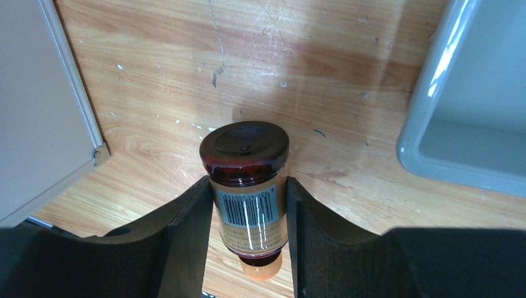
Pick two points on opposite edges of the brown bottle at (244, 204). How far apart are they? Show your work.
Physical size: about 8.7 cm
Opposite edges: (244, 121), (244, 270)
Size in the image = 270 - 121 = 149 px
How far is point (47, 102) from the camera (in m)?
0.160
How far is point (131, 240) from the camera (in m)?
0.060
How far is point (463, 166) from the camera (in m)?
0.094
